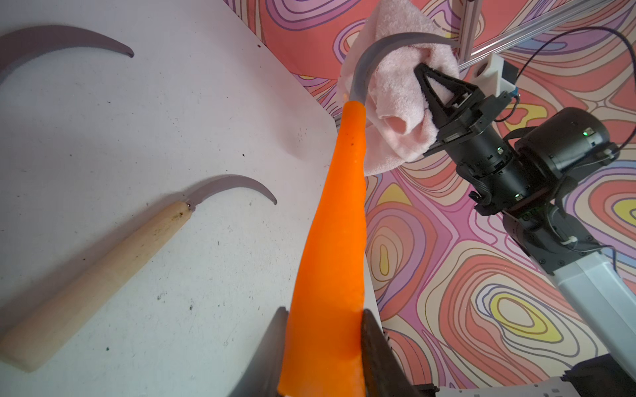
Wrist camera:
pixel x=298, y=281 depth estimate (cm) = 8.8
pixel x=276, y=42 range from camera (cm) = 53.2
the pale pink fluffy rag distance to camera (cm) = 25.3
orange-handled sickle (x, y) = x=330, y=240
